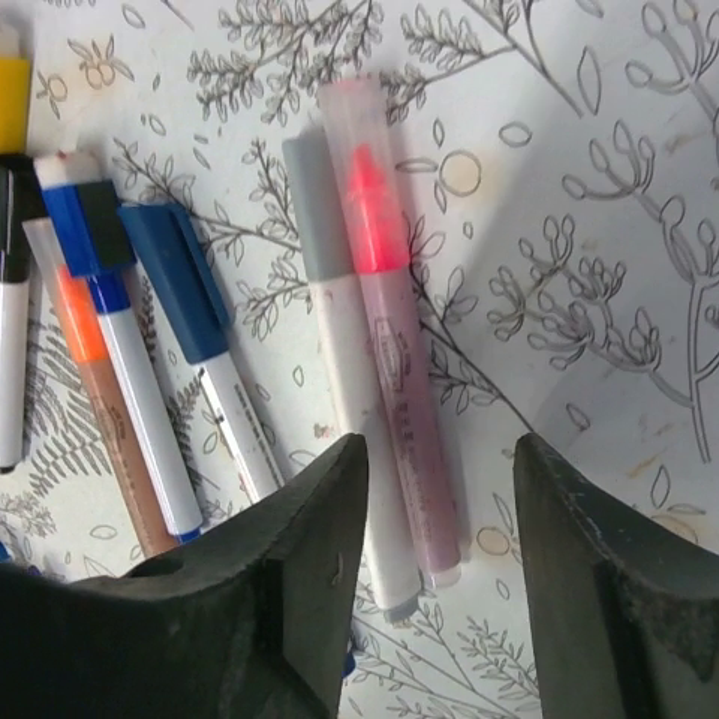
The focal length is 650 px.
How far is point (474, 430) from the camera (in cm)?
15.6
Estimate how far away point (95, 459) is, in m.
0.204
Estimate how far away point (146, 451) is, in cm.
18.1
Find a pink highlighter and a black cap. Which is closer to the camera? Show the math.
Pink highlighter: at (351, 101), depth ≈ 13.5 cm
Black cap: at (11, 201), depth ≈ 16.4 cm
Comparison: 13.5 < 16.4
Closer to the camera: pink highlighter
